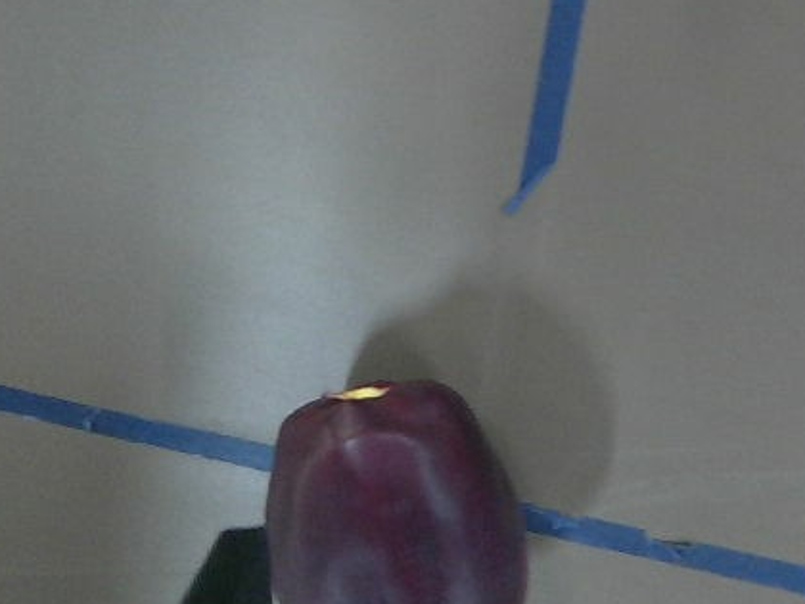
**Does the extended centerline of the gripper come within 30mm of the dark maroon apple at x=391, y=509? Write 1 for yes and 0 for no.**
0

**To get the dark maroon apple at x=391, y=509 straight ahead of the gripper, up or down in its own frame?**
down

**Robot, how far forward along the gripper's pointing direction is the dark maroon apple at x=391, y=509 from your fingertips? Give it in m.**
0.071m

